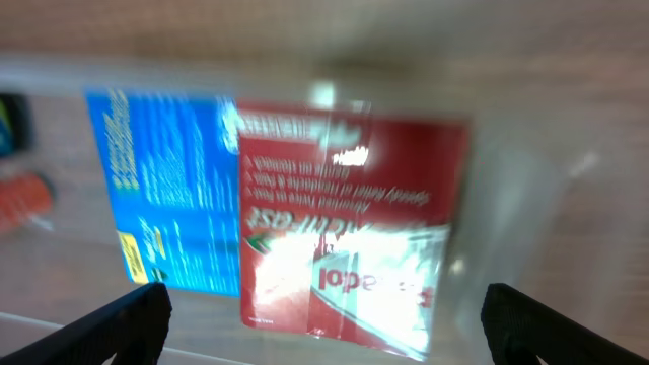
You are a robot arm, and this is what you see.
> Which is more close to camera, the point at [460, 263] or the point at [432, 55]? Answer in a sentence.
From the camera's viewpoint, the closer of the point at [460, 263] and the point at [432, 55] is the point at [432, 55].
> Distance, the point at [321, 102] to the point at [377, 123]? Answer in a sentence.
Measured in 3D, the distance from the point at [321, 102] to the point at [377, 123] is 8.0 cm.
> camera to the point at [377, 123] distance pls
Answer in a sentence.
The picture puts the point at [377, 123] at a depth of 9.5 cm.
> What's the camera depth reading for the point at [321, 102]? Answer in a sentence.
Relative to the camera, the point at [321, 102] sits at a depth of 17.0 cm.
> Do you think the point at [363, 21] or the point at [289, 158] is closer to the camera? Answer in a sentence.
Of the two, the point at [363, 21] and the point at [289, 158], the one nearest the camera is the point at [289, 158].
> Calculate the distance from the point at [432, 55] to the point at [363, 21]. Answer in a sentence.
The vector from the point at [432, 55] to the point at [363, 21] has a length of 3.6 cm.
> I'd like the distance from the camera to the point at [330, 274]. Answer in a sentence.
The distance between the camera and the point at [330, 274] comes out to 11.4 cm.
> how far apart the point at [460, 263] and the point at [330, 274]
Answer in a sentence.
As the crow flies, the point at [460, 263] to the point at [330, 274] is 10.6 cm.
